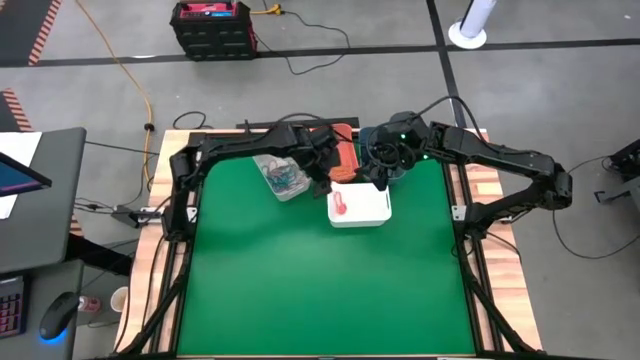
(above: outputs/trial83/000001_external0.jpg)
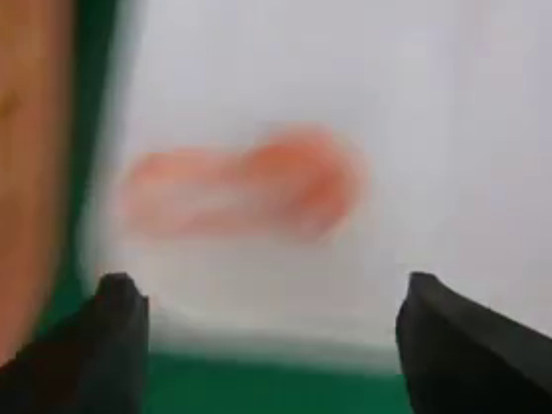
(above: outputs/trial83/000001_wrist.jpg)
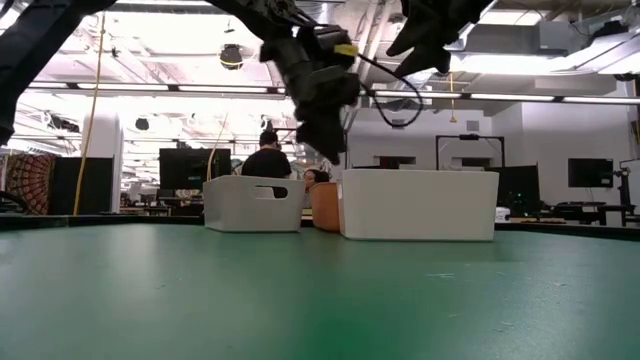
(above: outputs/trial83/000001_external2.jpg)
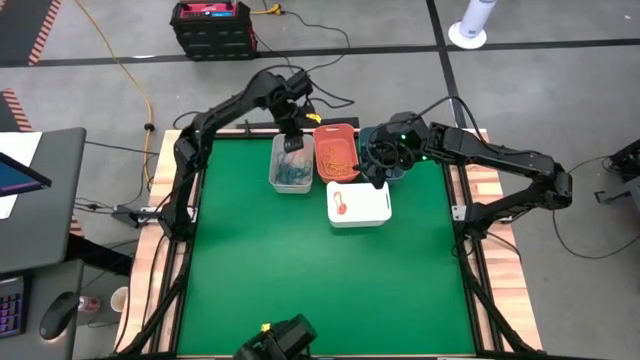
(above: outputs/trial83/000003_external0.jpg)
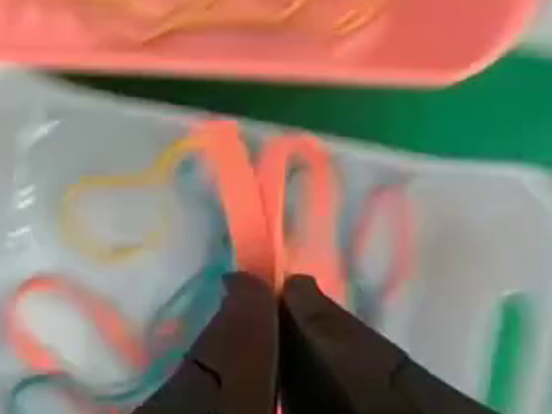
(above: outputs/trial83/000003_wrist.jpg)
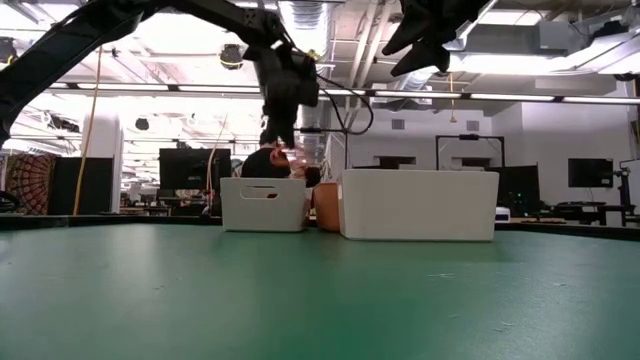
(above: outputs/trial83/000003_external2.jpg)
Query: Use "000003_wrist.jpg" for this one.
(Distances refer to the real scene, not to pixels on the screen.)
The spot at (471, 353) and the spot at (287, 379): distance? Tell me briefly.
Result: Best guess: 192 millimetres.
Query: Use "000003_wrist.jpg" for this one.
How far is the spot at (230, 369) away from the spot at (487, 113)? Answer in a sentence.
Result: That's roughly 235 millimetres.
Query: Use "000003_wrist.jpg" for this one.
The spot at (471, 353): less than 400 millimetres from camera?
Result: Yes.
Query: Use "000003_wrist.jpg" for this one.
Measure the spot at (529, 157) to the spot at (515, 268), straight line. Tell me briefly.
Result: ~54 millimetres
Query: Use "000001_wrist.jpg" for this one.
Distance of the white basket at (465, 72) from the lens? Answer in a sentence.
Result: The camera is 257 millimetres from the white basket at (465, 72).
